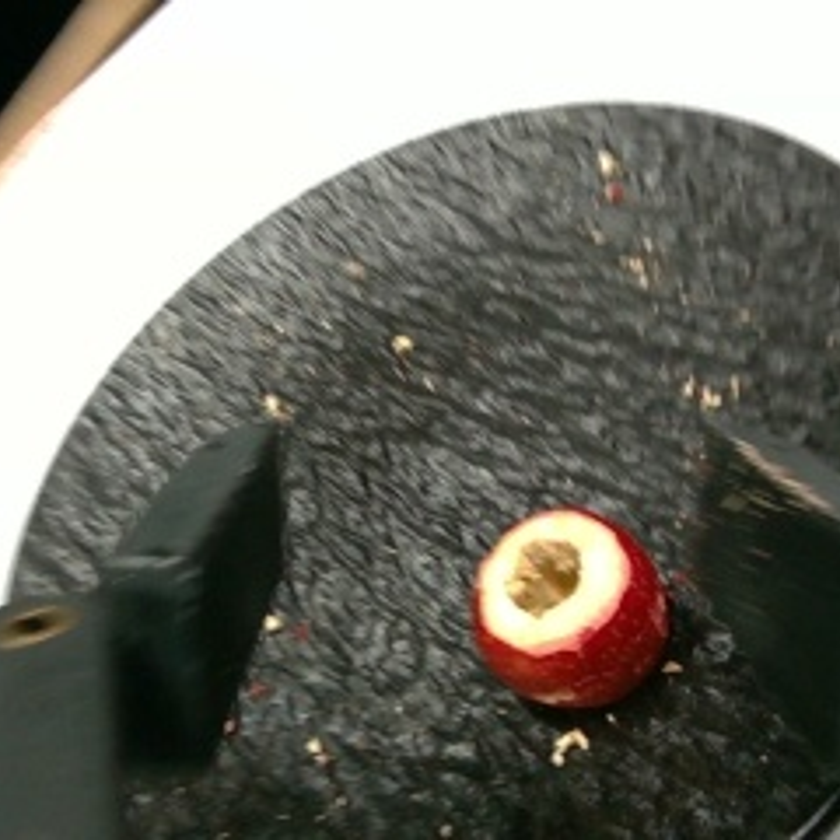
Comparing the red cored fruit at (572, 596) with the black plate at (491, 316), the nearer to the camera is the red cored fruit.
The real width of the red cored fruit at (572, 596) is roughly 3 centimeters.
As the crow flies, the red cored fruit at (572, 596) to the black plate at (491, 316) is 9 centimeters.
